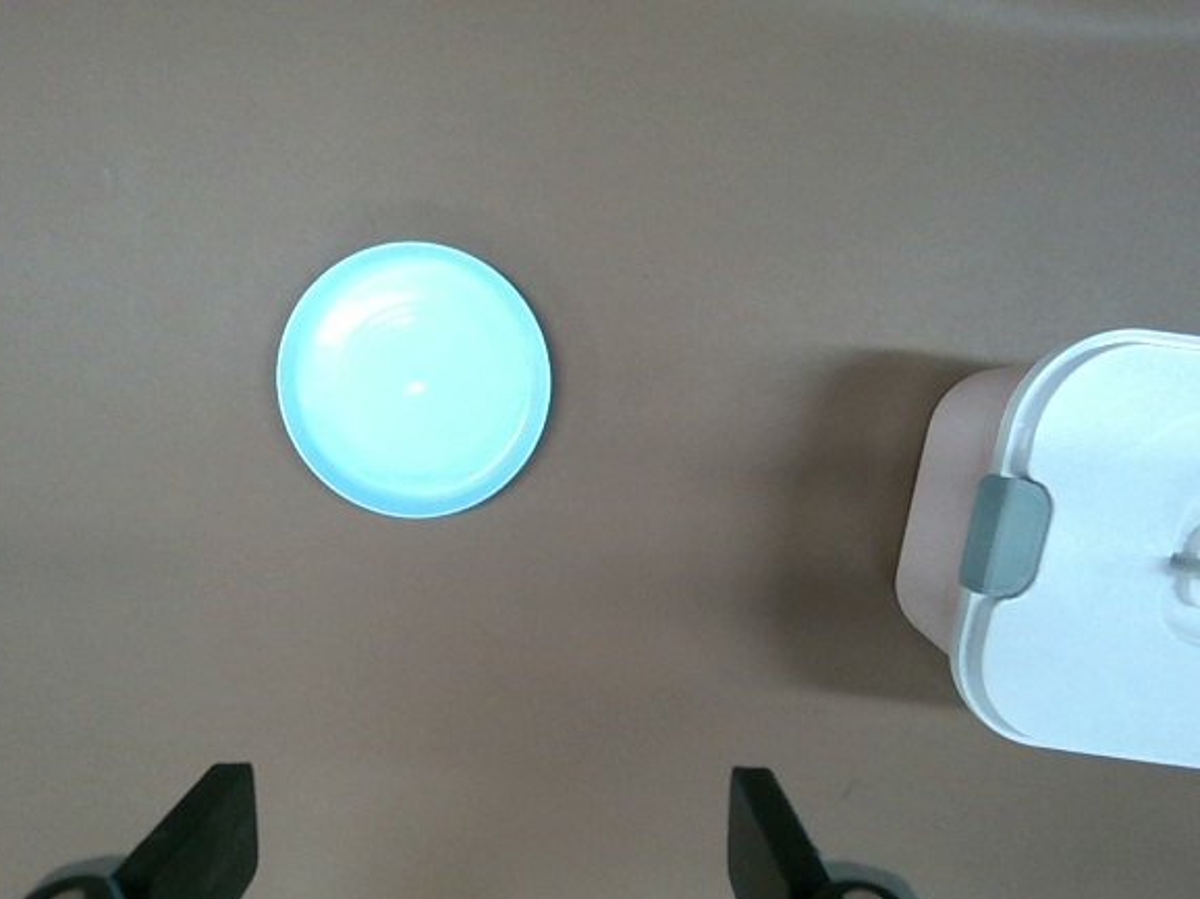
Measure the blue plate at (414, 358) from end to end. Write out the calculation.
Actual size ≈ 18.6 cm
Edge pixels: (277, 379), (551, 379)
Apparent size = 551 - 277 = 274 px
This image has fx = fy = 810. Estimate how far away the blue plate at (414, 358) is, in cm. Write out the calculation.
Depth = focal length * actual size / apparent size = 810 * 18.6 / 274 = 55.0 cm
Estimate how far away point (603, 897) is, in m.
0.639
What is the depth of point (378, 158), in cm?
53.5
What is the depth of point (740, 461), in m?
0.578
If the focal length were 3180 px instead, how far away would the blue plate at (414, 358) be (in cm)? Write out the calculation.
Depth = focal length * actual size / apparent size = 3180 * 18.6 / 274 = 215.9 cm
